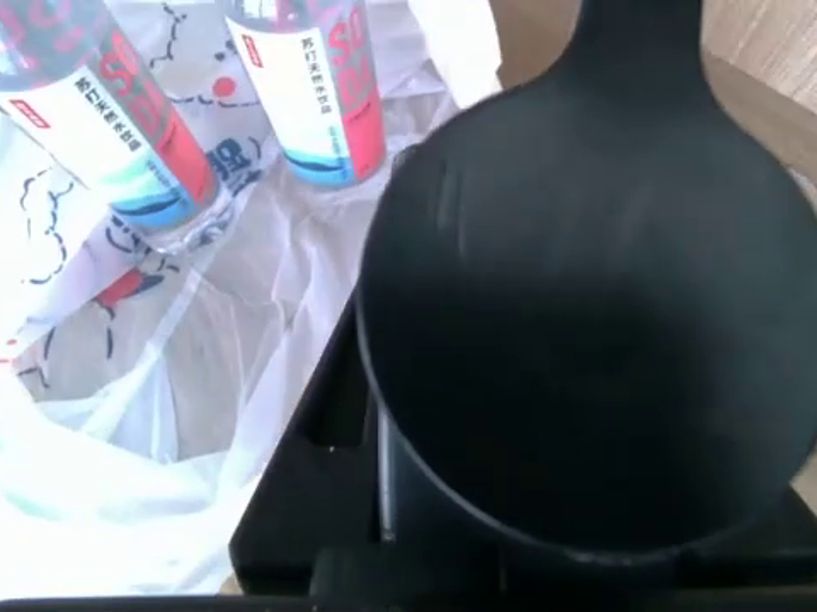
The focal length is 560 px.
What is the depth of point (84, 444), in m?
0.290
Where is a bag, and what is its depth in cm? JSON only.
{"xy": [104, 362], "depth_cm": 31.4}
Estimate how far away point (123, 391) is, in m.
0.308
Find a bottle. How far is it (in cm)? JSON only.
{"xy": [43, 51], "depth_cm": 19.5}
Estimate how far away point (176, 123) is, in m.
0.266
